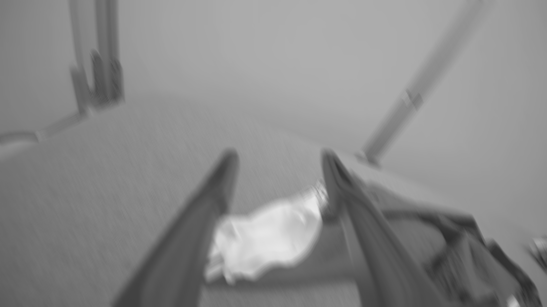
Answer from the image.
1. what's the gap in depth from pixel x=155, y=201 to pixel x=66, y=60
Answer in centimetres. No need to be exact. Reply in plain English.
With pixel x=155, y=201 set to zero depth, pixel x=66, y=60 sits at 34 centimeters.
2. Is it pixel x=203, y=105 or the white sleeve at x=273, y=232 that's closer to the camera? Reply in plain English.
Depth-wise, of pixel x=203, y=105 and the white sleeve at x=273, y=232, the nearer is the white sleeve at x=273, y=232.
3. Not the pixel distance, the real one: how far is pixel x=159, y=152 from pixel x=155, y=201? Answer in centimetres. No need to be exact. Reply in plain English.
Going straight from pixel x=159, y=152 to pixel x=155, y=201 covers 8 centimeters.
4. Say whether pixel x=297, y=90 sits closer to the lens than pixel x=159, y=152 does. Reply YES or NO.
NO
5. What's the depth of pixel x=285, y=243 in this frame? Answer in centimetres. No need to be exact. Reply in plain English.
Relative to the camera, pixel x=285, y=243 sits at a depth of 20 centimeters.
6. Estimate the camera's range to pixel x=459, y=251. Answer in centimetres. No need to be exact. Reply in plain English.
The distance between the lens and pixel x=459, y=251 is 22 centimeters.
